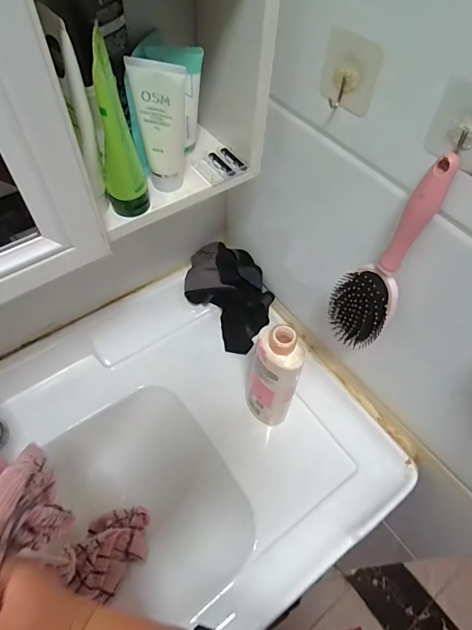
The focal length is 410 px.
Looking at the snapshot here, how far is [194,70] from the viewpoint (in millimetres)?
388

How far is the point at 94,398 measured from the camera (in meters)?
0.65

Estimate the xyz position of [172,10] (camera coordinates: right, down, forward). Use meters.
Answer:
(-0.060, -0.285, 0.384)

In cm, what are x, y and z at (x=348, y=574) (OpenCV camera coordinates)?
(32.7, 75.0, 118.8)

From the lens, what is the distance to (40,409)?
0.63 meters

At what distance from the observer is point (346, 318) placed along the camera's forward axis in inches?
17.88

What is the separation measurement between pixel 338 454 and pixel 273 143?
465 millimetres

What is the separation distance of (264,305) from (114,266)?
0.796ft

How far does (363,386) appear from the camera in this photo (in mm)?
620

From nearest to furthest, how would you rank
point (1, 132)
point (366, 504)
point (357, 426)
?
1. point (1, 132)
2. point (366, 504)
3. point (357, 426)

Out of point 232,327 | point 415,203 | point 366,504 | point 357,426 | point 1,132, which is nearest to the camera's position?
point 1,132

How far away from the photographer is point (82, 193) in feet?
1.07

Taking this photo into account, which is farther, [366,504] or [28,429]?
[28,429]

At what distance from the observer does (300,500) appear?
0.56 m

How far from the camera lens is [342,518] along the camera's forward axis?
1.731 feet

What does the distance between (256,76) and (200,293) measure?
1.183 ft

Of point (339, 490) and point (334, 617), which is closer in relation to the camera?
point (339, 490)

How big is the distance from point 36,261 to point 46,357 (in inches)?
12.59

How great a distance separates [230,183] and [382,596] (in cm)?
127.9

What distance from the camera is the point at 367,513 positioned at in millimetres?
526

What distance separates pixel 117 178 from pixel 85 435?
42.2 centimetres

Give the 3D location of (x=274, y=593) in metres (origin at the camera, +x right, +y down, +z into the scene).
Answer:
(0.045, 0.326, 0.481)

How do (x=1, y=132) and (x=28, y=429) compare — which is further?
(x=28, y=429)
